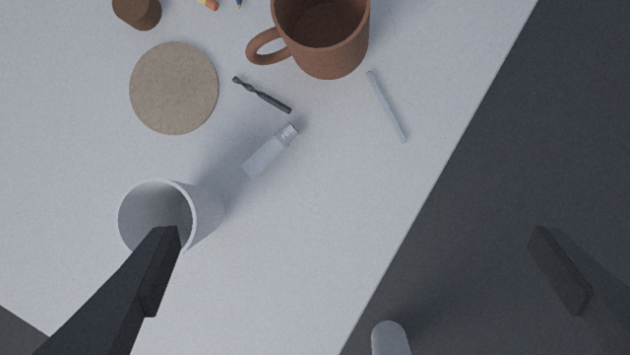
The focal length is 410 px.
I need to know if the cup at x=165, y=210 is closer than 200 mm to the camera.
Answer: No.
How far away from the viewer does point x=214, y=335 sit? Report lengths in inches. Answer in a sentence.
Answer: Point x=214, y=335 appears at a camera distance of 16.7 in.
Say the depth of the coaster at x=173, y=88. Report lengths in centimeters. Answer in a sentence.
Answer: The camera sees the coaster at x=173, y=88 at a depth of 42.7 cm.
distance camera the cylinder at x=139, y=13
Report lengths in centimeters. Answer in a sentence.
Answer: In camera coordinates, the cylinder at x=139, y=13 has a depth of 40.7 cm.
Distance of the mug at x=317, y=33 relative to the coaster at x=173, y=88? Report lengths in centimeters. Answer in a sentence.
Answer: The estimated distance from the mug at x=317, y=33 to the coaster at x=173, y=88 is 15.9 cm.
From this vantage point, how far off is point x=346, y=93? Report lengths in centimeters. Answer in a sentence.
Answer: Measured from the camera, point x=346, y=93 is 41.0 cm away.
